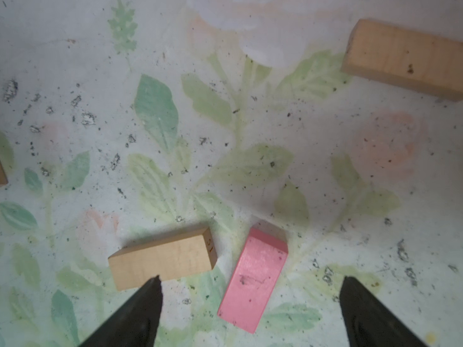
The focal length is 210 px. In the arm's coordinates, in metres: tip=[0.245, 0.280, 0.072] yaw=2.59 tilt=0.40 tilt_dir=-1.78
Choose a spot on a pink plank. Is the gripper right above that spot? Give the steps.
Pink plank: pixel (262, 259)
Spot straight below the gripper: (259, 242)
Gap right in the image ≈ 0.002 m
Gap up in the image ≈ -0.011 m
Image right, in the arm's axes = (cos(yaw), sin(yaw)) = (cos(2.59), sin(2.59)) = (-0.852, 0.524)
Image up, in the arm's axes = (-sin(yaw), cos(yaw)) = (-0.524, -0.852)
Move = gap right · image right + gap up · image up = 0.002 · (-0.852, 0.524) + (-0.011) · (-0.524, -0.852) = (0.004, 0.010) m
Target = tip + move = (0.245, 0.280) + (0.004, 0.010) = (0.249, 0.290) m
Distance to move = √(0.004² + 0.010²) = 0.011 m
Lined up (within 0.02 m)? 0.011 < 0.02, so yes
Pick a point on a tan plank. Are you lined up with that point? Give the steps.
Tan plank: pixel (435, 65)
Spot straight below the gripper: (259, 242)
Gap right in the image ≈ 0.099 m
Gap up in the image ≈ 0.102 m
Image right, in the arm's axes = (cos(yaw), sin(yaw)) = (cos(2.59), sin(2.59)) = (-0.852, 0.524)
Image up, in the arm's axes = (-sin(yaw), cos(yaw)) = (-0.524, -0.852)
Move = gap right · image right + gap up · image up = 0.099 · (-0.852, 0.524) + 0.102 · (-0.524, -0.852) = (-0.138, -0.035) m
Target = tip + move = (0.245, 0.280) + (-0.138, -0.035) = (0.107, 0.245) m
Distance to move = √((-0.138)² + (-0.035)²) = 0.142 m
Lined up (within 0.02 m)? 0.142 ≥ 0.02, so no
